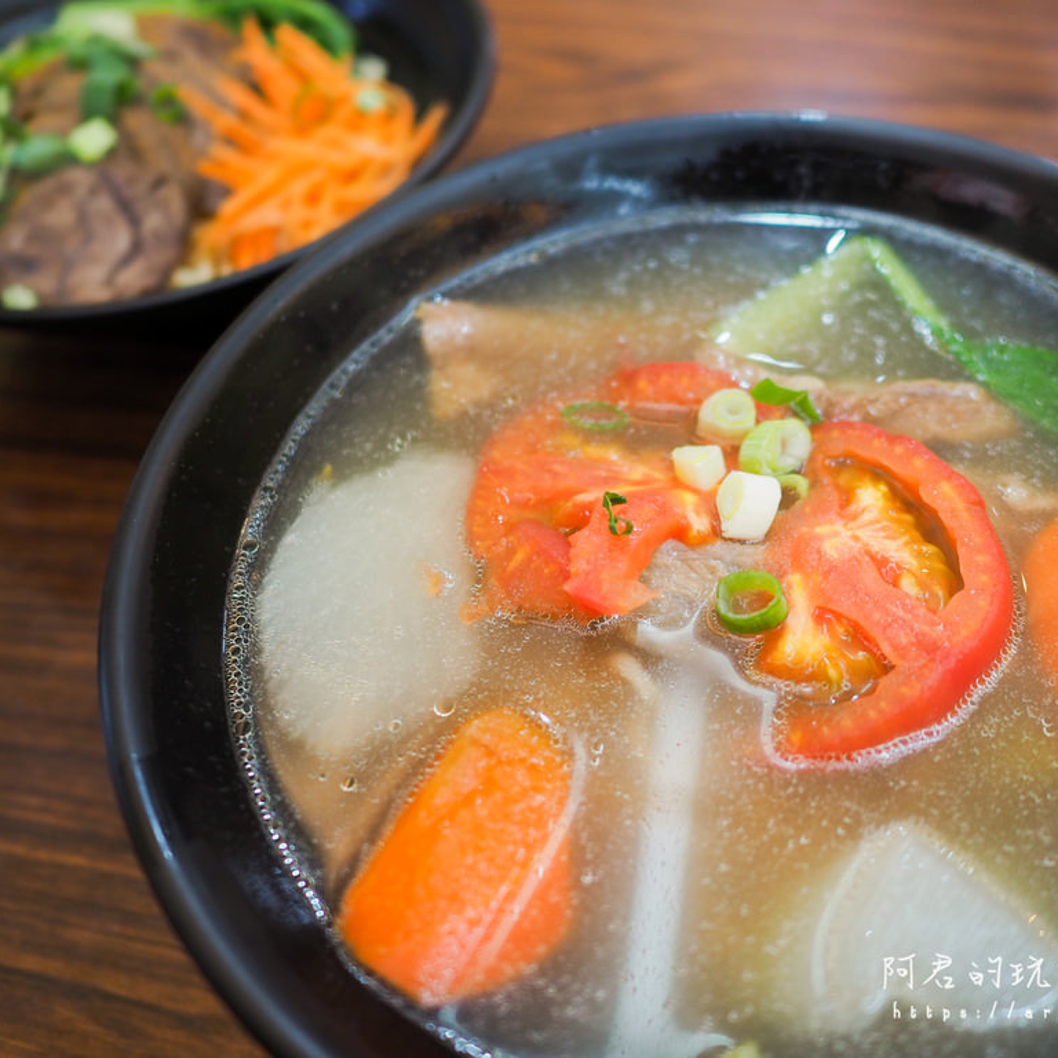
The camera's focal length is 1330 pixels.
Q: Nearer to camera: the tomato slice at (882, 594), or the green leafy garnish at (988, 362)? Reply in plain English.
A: Comparing the tomato slice at (882, 594) with the green leafy garnish at (988, 362), the nearer to the camera is the tomato slice.
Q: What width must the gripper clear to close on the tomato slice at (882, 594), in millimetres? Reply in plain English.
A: For the tomato slice at (882, 594), the width is 38 mm.
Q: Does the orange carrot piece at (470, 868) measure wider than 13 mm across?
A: yes
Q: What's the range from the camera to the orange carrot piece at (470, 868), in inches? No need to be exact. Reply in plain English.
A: The orange carrot piece at (470, 868) has a depth from the camera of 7 in.
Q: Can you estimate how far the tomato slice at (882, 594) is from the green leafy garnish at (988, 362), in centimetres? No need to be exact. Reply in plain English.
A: The distance from the green leafy garnish at (988, 362) to the tomato slice at (882, 594) is 7 cm.
